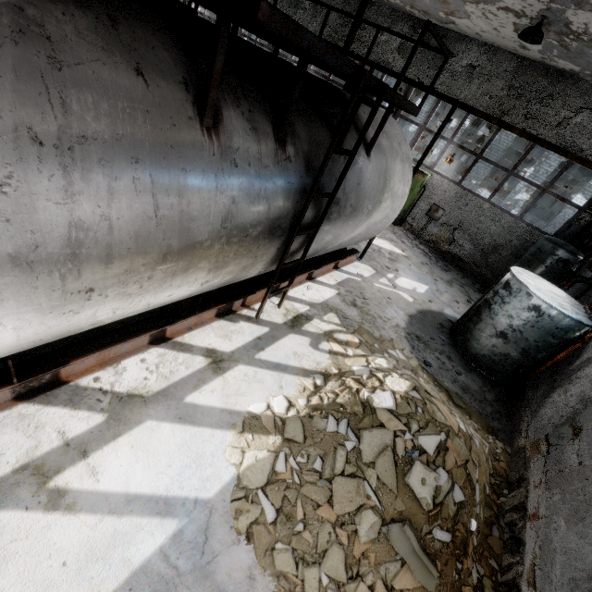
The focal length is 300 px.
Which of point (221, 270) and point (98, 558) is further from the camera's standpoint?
point (221, 270)

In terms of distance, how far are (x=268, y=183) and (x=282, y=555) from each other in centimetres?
402

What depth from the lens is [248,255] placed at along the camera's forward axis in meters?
3.92

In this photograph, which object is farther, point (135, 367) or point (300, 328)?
point (300, 328)

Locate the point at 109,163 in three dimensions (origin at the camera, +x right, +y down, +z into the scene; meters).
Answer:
(-1.35, -0.96, 2.14)

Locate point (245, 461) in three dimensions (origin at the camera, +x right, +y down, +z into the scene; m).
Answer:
(-0.61, 2.00, 3.58)

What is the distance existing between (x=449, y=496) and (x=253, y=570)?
8.16ft

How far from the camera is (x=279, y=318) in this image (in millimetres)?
5812

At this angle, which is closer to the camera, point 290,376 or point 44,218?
point 44,218

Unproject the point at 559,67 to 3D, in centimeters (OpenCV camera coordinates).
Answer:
(857, -743, 964)

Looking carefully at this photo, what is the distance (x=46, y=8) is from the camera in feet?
6.13

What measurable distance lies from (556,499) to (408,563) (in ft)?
7.51

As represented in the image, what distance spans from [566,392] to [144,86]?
25.1 ft

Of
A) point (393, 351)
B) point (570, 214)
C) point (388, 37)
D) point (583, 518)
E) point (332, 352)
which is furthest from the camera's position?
point (570, 214)

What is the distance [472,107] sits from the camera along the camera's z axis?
21.8 ft

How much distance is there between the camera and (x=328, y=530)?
3.31 meters

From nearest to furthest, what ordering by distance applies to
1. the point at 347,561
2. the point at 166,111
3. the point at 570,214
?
the point at 166,111, the point at 347,561, the point at 570,214

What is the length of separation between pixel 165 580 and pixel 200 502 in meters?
0.63

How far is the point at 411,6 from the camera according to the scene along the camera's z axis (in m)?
10.9

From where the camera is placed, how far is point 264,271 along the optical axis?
5.02m

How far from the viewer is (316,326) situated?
19.9 ft

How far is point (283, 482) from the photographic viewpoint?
11.5ft

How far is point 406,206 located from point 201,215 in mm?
12419
